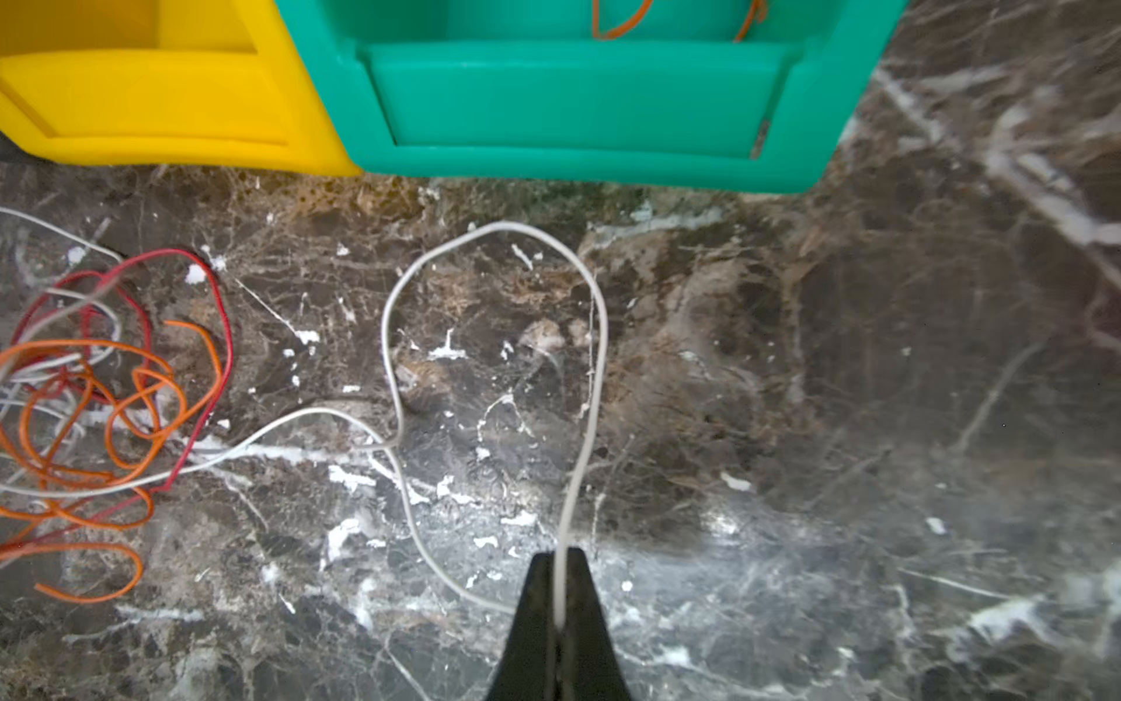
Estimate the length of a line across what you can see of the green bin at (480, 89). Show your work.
Physical size ≈ 11.9 cm
Edge pixels: (320, 96), (859, 96)
Apparent size = 859 − 320 = 539 px
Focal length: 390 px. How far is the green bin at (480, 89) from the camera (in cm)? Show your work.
Depth = focal length × physical size ÷ apparent size = 390 × 11.9 ÷ 539 = 8.6 cm
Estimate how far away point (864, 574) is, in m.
0.121
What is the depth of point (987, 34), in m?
0.109
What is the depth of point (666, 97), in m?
0.086
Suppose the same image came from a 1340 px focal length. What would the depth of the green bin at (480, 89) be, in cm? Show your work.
Depth = focal length × physical size ÷ apparent size = 1340 × 11.9 ÷ 539 = 29.6 cm
